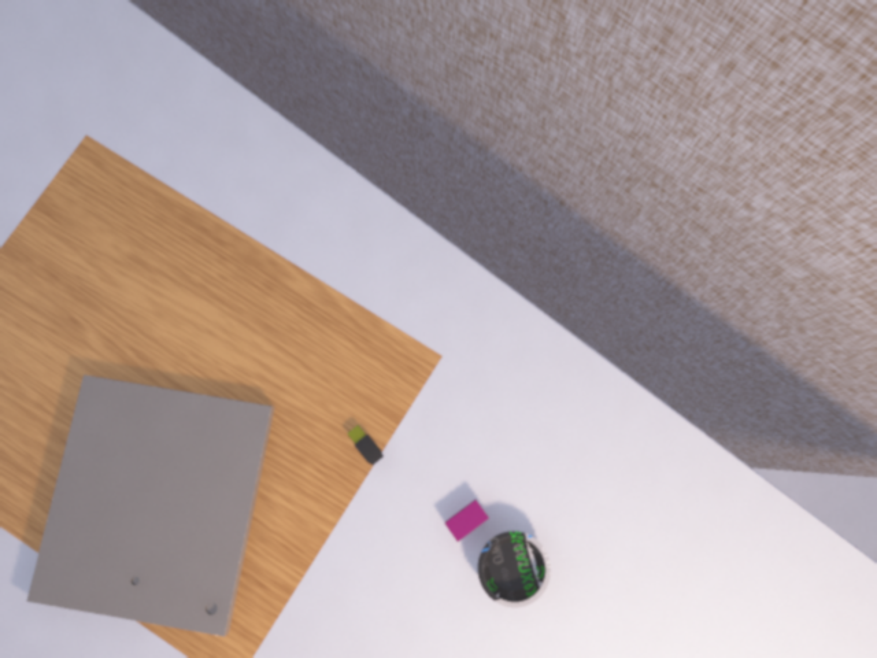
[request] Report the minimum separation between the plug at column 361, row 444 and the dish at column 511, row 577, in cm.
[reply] 11.7
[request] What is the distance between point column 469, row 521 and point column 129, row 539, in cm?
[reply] 29.5
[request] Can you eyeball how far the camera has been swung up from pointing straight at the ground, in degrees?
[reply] 10
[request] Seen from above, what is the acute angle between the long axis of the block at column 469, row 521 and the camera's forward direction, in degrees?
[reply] 55
